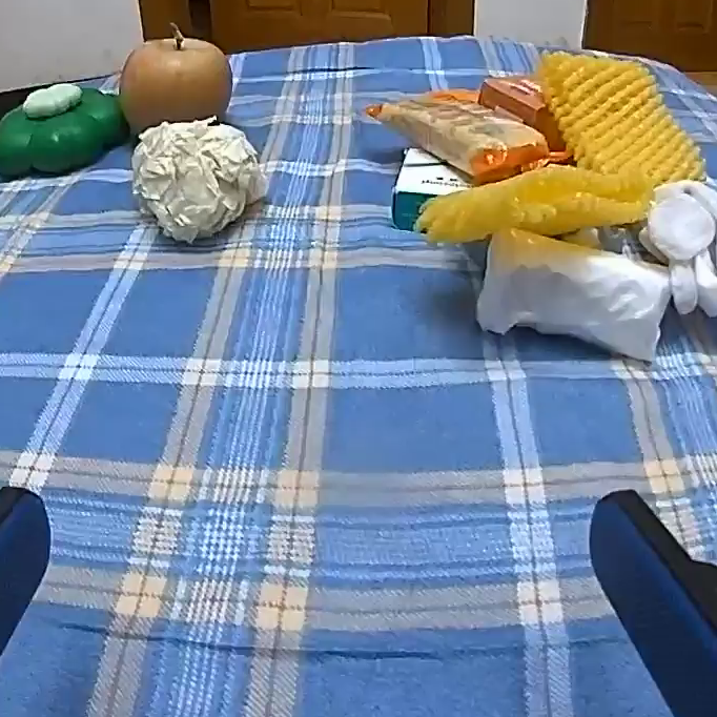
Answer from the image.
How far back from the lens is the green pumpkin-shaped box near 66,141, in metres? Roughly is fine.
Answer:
The camera is 0.35 metres from the green pumpkin-shaped box near 66,141.
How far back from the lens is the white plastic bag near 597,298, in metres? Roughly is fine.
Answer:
The camera is 0.21 metres from the white plastic bag near 597,298.
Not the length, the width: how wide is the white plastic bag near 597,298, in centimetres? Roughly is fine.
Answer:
Best guess: 3 centimetres.
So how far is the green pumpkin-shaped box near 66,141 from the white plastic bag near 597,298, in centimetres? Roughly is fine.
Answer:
About 29 centimetres apart.
